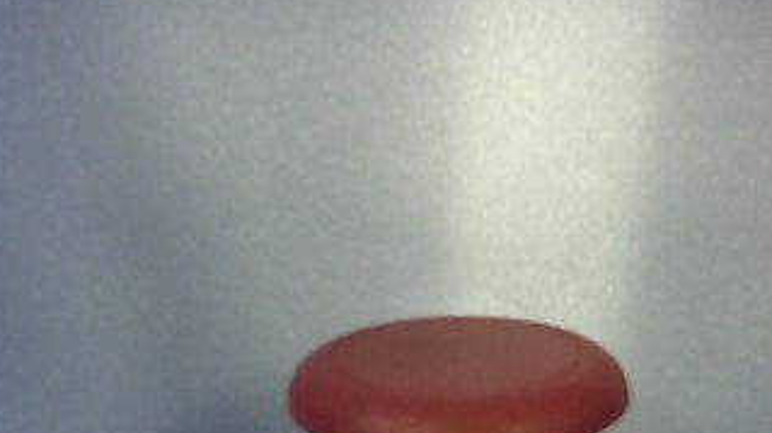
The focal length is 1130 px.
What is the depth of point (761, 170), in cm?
15.8
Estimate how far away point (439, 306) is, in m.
0.164
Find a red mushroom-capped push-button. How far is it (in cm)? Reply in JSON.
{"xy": [444, 405], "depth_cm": 13.0}
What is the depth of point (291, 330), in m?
0.165
